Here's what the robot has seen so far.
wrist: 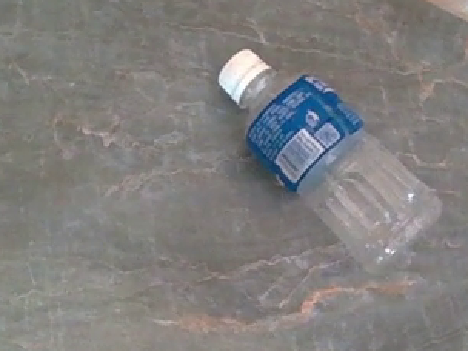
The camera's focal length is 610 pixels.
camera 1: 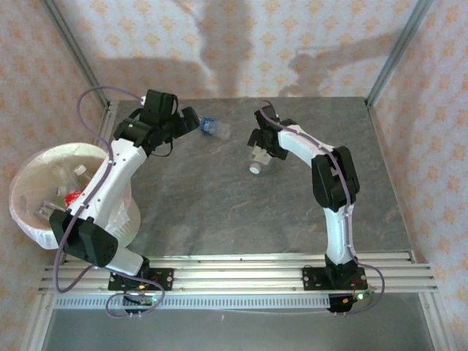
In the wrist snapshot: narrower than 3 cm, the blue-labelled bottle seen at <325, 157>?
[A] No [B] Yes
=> [A]
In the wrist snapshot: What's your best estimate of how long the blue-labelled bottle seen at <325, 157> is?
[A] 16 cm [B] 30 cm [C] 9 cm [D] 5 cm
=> [A]
